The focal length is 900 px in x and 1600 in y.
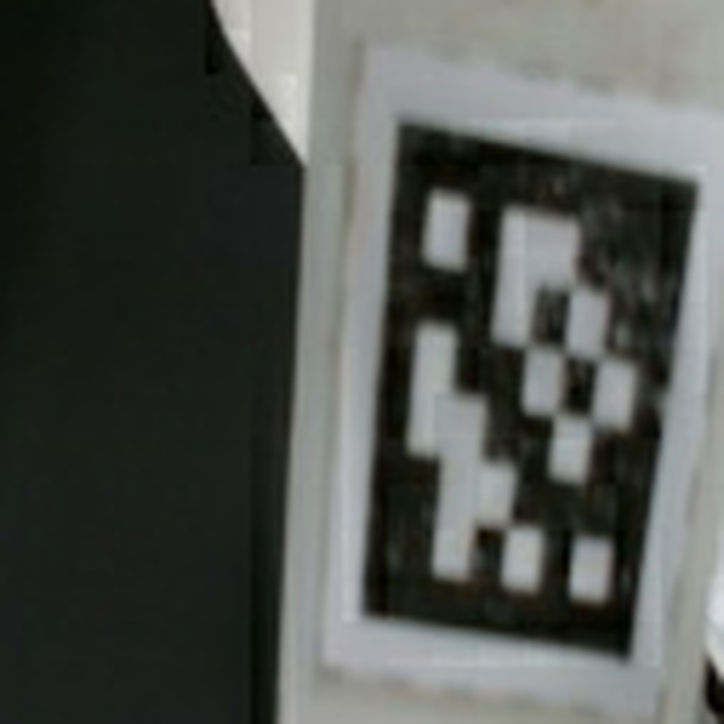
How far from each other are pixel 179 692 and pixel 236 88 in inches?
2.55

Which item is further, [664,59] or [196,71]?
[196,71]

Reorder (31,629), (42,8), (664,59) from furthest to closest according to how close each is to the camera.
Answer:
(31,629), (42,8), (664,59)

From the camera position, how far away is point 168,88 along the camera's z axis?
147mm

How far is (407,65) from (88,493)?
0.112 meters

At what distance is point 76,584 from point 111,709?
16mm

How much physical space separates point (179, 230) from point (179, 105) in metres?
0.012

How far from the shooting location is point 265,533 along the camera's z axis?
6.42 inches

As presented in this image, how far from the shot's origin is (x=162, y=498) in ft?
0.529

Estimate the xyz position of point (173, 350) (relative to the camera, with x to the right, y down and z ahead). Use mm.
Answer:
(-32, -1, 156)

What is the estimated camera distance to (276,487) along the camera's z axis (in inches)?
6.36

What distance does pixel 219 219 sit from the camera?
152 mm

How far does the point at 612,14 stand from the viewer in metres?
0.063

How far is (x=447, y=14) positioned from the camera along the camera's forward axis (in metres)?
0.063

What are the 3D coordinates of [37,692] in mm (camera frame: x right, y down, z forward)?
(-60, 34, 167)

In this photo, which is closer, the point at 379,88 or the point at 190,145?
the point at 379,88

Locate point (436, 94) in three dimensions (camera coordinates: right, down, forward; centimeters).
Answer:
(0.5, -1.1, 6.4)

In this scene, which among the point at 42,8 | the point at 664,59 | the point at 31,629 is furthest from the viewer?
the point at 31,629

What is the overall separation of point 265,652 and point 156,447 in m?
0.030

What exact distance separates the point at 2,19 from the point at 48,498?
0.152ft

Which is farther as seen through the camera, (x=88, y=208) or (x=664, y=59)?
(x=88, y=208)

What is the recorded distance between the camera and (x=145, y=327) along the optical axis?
0.155m

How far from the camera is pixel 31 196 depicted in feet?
0.492
